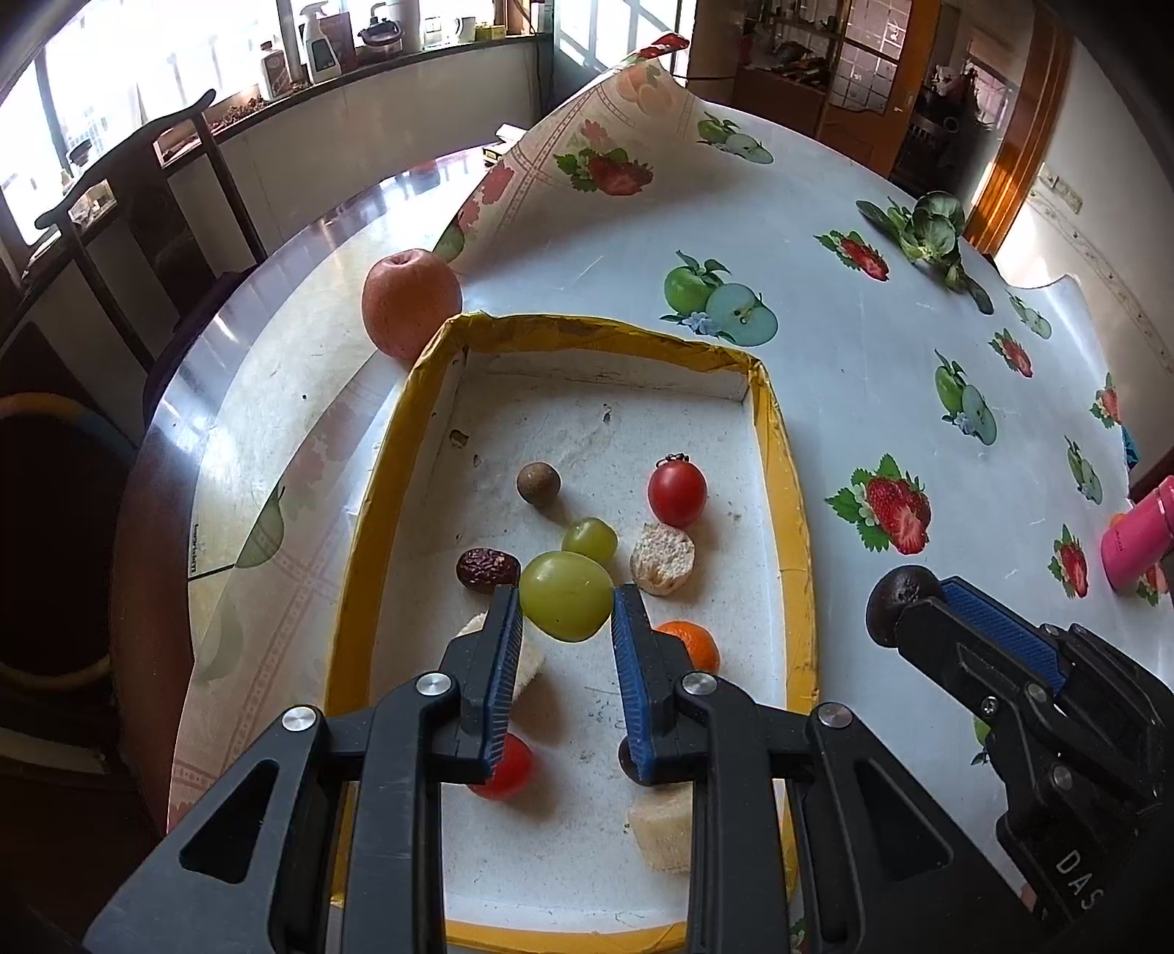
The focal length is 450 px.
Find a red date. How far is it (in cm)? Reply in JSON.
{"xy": [486, 569], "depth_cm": 19.7}
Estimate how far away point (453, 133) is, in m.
1.12
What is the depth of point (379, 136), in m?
0.92
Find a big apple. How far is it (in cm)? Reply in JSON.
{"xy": [412, 303], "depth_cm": 25.2}
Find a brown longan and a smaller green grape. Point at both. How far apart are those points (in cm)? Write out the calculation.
Brown longan: pixel (538, 483), depth ~ 21.8 cm
Smaller green grape: pixel (589, 538), depth ~ 20.3 cm
Offset in the image plane ~ 3.5 cm
Depth offset = 21.8 - 20.3 = 1.5 cm
Straight-line distance = sqrt(offset in the image plane**2 + depth offset**2) = sqrt(3.5**2 + 1.5**2) = 3.8 cm
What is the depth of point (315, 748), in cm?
6.2
